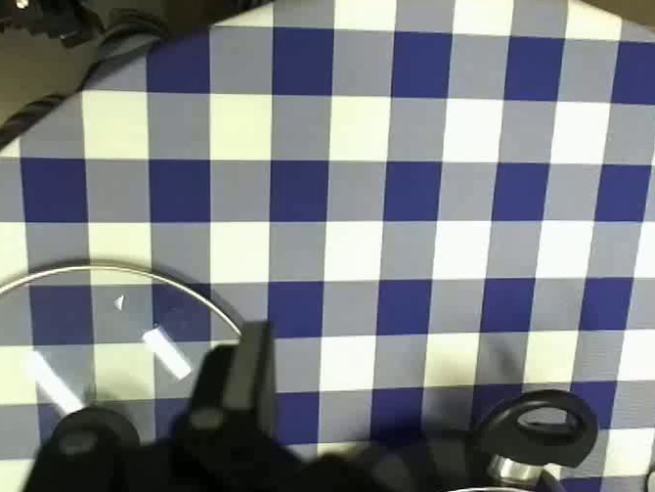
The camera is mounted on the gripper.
the handle length estimate ... 3.0 in
